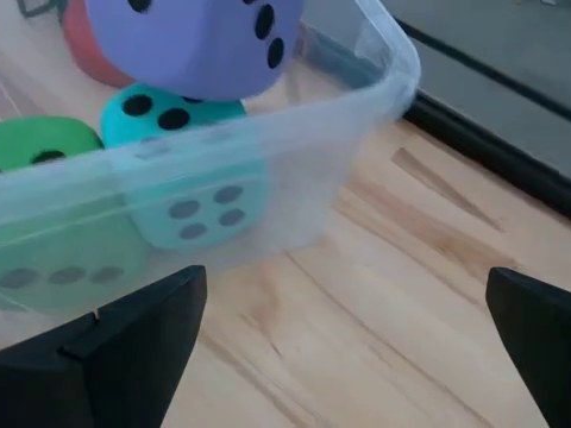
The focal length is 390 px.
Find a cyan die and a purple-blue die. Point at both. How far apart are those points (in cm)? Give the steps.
Cyan die: pixel (194, 209), depth ≈ 16.9 cm
Purple-blue die: pixel (205, 48), depth ≈ 16.8 cm
Gap in the image plane ≈ 7.1 cm
Depth gap = 16.9 - 16.8 = 0.1 cm
Total distance = √(gap in the image plane² + depth gap²) = √(7.1² + 0.1²) = 7.1 cm
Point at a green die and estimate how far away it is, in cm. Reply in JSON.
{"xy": [54, 263], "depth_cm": 16.8}
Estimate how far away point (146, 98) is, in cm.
21.9
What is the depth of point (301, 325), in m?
0.246
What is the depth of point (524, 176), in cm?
31.2
